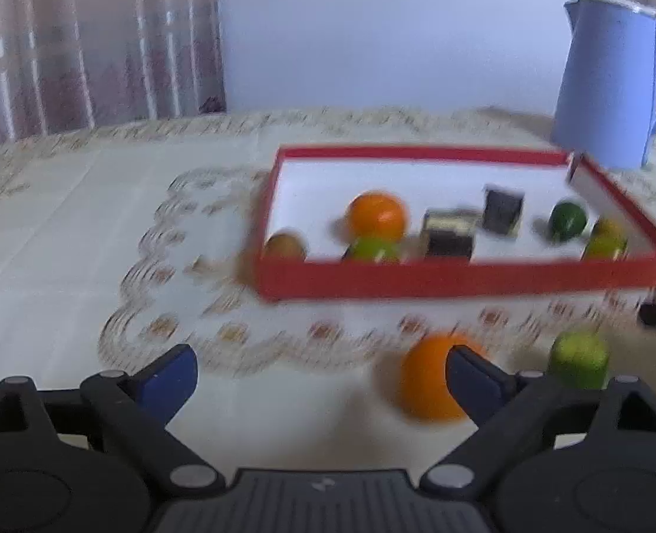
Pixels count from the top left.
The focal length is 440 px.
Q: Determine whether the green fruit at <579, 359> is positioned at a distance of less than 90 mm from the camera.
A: No
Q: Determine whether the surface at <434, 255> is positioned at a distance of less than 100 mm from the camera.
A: No
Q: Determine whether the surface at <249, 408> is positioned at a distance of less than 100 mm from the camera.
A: No
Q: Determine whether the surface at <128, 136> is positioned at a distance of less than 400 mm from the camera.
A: No
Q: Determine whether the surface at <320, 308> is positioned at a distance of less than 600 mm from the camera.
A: Yes
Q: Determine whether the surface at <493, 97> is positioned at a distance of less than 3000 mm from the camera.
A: Yes
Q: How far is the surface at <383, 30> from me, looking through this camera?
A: Approximately 1031 mm
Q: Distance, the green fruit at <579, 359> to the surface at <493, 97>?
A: Approximately 1051 mm
